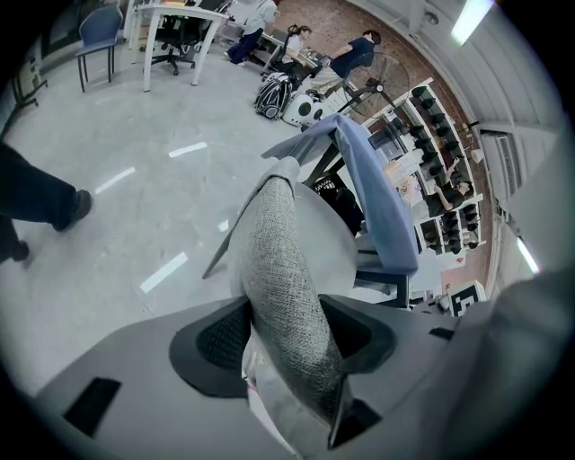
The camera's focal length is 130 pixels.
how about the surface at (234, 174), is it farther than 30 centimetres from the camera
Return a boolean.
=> true
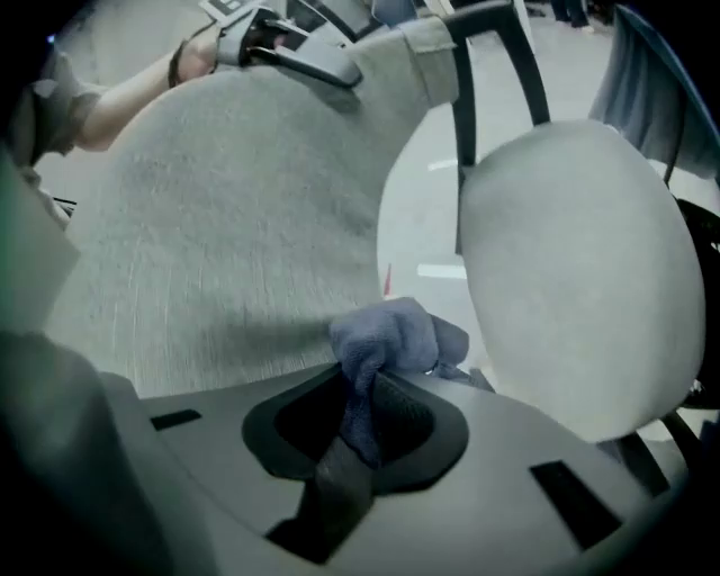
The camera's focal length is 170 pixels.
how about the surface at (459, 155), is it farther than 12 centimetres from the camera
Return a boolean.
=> true
